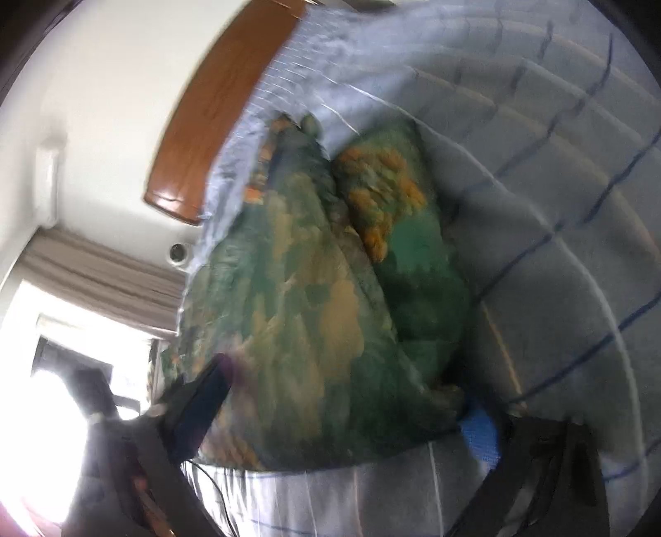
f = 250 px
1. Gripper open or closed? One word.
Open
2. camera to the brown wooden headboard @ column 214, row 107 distance pls
In centimetres, please. Tell me briefly.
Looks like 115.4 cm.
3. What is the Euclidean distance between the brown wooden headboard @ column 214, row 107 and the surface at column 371, row 328? In centimetres, please. Tell me briefly.
170.8 cm or so.
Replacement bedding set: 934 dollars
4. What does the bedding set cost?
934 dollars
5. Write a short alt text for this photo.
A gripper reaches toward a crumpled, multicoloured piece of fabric on a checked bedspread.
6. Of the surface at column 356, row 333 and the surface at column 164, row 177, which one is farther from the camera? Tell me briefly.
That would be the surface at column 164, row 177.
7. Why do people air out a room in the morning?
It lets stale, humid air out and brings fresh air in.
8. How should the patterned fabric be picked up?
Pinch a raised fold and lift gently.
